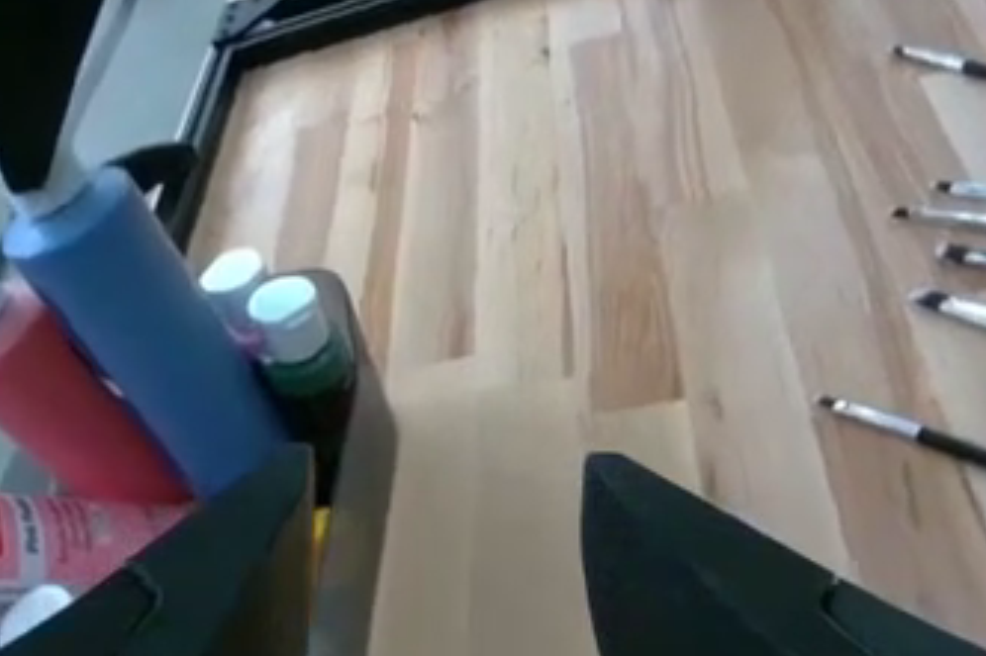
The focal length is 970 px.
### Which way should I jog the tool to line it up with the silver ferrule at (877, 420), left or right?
right

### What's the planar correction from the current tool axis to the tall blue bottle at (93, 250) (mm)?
99 to the left, 23 down

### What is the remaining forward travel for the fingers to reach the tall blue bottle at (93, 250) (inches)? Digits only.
8.1

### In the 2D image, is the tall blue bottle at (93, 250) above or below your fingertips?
above

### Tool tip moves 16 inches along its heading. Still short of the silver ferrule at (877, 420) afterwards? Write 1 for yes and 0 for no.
0

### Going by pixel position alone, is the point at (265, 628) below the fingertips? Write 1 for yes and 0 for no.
1

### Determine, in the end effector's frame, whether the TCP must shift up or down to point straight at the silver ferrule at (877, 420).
down

